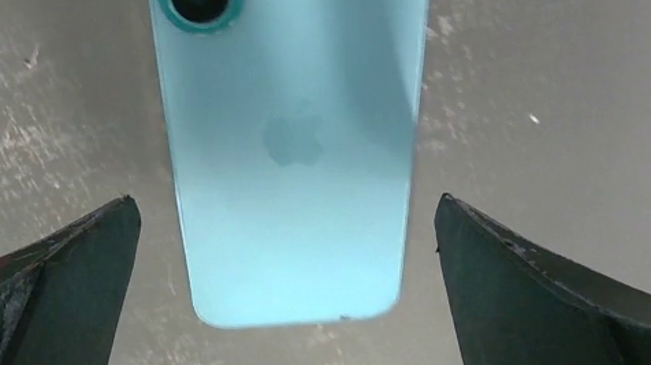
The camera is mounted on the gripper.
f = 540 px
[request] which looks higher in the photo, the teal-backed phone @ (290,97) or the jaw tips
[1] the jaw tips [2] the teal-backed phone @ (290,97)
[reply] 2
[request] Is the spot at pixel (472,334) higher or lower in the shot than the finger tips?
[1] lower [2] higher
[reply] 1
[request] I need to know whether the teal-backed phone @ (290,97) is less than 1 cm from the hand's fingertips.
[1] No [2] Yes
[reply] 1
